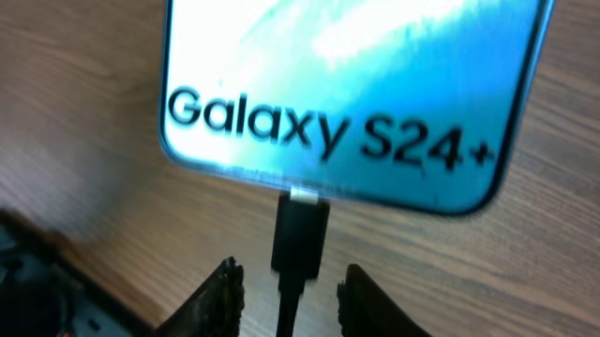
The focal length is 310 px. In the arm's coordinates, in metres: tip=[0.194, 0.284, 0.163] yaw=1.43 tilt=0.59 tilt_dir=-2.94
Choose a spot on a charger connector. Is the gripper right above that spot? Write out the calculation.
Charger connector: at (300, 229)
Spot straight below the gripper: (296, 278)
Error right in the picture ≈ 0.007 m
Error up in the picture ≈ 0.017 m
Picture right, in the arm's axes = (cos(yaw), sin(yaw)) = (cos(1.43), sin(1.43)) = (0.140, 0.990)
Picture up, in the arm's axes = (-sin(yaw), cos(yaw)) = (-0.990, 0.140)
Move = error right · picture right + error up · picture up = 0.007 · (0.140, 0.990) + 0.017 · (-0.990, 0.140) = (-0.016, 0.009) m
Goal = tip + move = (0.194, 0.284) + (-0.016, 0.009) = (0.178, 0.293) m
Distance to move = √((-0.016)² + 0.009²) = 0.018 m
Lined up (within 0.02 m)? 0.018 < 0.02, so yes
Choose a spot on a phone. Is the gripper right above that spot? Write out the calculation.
Phone: at (347, 65)
Spot straight below the gripper: (296, 278)
Error right in the picture ≈ 0.019 m
Error up in the picture ≈ 0.049 m
Picture right, in the arm's axes = (cos(yaw), sin(yaw)) = (cos(1.43), sin(1.43)) = (0.140, 0.990)
Picture up, in the arm's axes = (-sin(yaw), cos(yaw)) = (-0.990, 0.140)
Move = error right · picture right + error up · picture up = 0.019 · (0.140, 0.990) + 0.049 · (-0.990, 0.140) = (-0.046, 0.026) m
Goal = tip + move = (0.194, 0.284) + (-0.046, 0.026) = (0.148, 0.310) m
Distance to move = √((-0.046)² + 0.026²) = 0.053 m
Lined up (within 0.02 m)? 0.053 ≥ 0.02, so no
